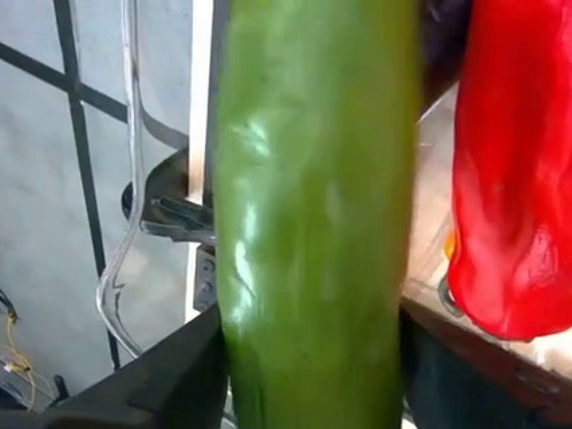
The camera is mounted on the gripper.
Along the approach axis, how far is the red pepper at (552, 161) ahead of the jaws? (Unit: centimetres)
0.7 centimetres
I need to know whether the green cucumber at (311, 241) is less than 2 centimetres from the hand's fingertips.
No
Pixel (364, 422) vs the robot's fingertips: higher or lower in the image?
Lower
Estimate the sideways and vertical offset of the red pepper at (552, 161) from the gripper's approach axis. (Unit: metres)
0.056 metres right, 0.039 metres up
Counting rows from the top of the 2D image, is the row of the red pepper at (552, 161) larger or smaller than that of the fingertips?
Smaller
